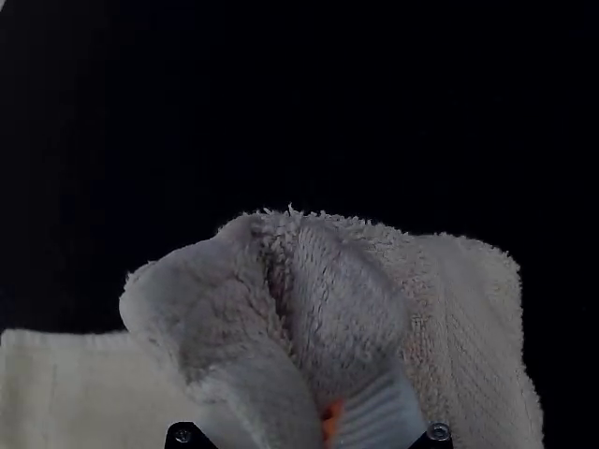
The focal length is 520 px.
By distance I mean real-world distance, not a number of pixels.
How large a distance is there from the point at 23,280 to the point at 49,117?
0.121m

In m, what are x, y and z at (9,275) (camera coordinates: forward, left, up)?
(0.334, 0.228, -0.032)

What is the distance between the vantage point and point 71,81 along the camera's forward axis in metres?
0.321

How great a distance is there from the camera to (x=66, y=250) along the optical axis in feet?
0.982

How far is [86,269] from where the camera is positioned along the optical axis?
0.931 feet

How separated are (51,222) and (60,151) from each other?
49mm

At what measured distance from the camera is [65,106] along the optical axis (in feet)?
1.047

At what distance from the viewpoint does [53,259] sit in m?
0.305

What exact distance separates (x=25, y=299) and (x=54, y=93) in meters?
0.153

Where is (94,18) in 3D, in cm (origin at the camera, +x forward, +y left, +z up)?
(32.3, 15.8, 16.1)

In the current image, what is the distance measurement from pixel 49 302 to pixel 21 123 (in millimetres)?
155

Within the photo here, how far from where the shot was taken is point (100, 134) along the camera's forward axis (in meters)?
0.299

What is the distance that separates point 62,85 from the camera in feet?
1.069

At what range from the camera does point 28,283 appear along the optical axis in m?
0.317

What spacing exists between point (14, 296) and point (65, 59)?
0.602 ft

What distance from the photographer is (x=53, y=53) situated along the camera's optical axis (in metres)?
0.344

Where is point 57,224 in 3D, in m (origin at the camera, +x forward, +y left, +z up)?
(0.310, 0.167, 0.007)

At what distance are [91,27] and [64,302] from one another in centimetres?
19.9
